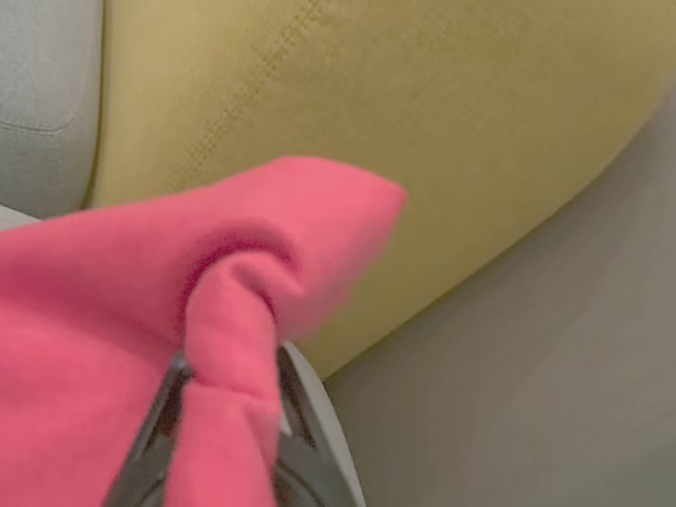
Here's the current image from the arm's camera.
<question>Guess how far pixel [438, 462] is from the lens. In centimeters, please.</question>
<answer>52.7 centimetres</answer>
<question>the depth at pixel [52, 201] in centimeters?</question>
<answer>45.0 centimetres</answer>
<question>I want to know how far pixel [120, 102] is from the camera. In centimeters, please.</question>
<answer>49.1 centimetres</answer>
